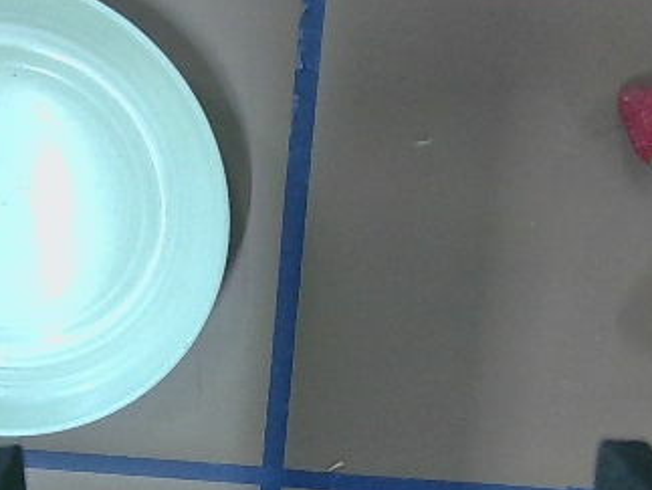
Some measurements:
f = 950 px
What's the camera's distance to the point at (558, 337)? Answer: around 0.427 metres
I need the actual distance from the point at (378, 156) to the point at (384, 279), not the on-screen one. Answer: around 0.055 metres
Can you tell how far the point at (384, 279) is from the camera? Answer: around 0.415 metres
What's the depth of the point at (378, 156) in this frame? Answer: around 0.398 metres
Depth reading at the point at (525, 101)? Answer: around 0.394 metres
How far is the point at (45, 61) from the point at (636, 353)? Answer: around 0.284 metres
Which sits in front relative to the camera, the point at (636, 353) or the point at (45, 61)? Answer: the point at (45, 61)
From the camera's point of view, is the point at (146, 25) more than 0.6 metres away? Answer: no
